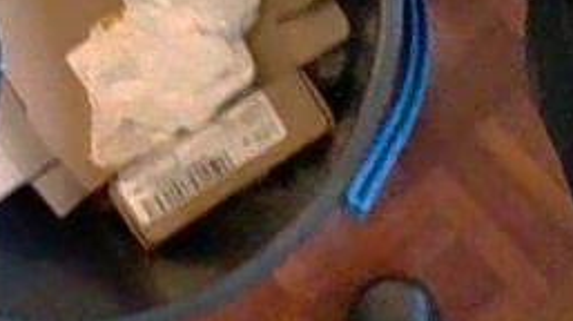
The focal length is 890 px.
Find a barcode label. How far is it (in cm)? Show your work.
Pixel: (168, 179)
Opposite edges: (128, 204), (276, 113)
Span in pixels = sqrt((276 - 128)^2 + (204 - 113)^2) = 174 px
Real span ≈ 9.4 cm
Depth = focal length * real span / span in pixels = 890 * 9.4 / 174 = 48.1 cm
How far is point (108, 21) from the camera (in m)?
0.502
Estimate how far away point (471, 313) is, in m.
0.636
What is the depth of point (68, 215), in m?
0.504
